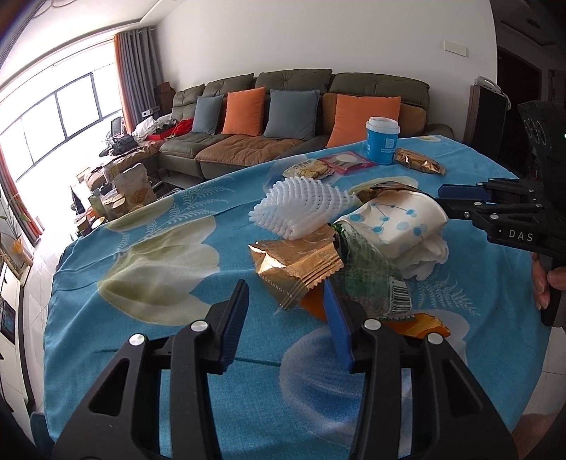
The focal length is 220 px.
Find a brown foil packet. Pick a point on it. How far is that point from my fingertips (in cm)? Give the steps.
Where the fingertips would meet: pixel (284, 284), depth: about 13.1 cm
Brown foil packet: pixel (292, 267), depth: about 13.6 cm
Forward = object depth - fingertip depth = 13.6 - 13.1 = 0.5 cm
Right of the fingertips: about 0.5 cm
Down from the fingertips: about -1.0 cm
Distance = sqrt(forward^2 + right^2 + down^2) = sqrt(0.5^2 + 0.5^2 + (-1.0)^2) = 1.2 cm
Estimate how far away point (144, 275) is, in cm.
17.0
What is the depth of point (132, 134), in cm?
216.7
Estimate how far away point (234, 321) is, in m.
0.086
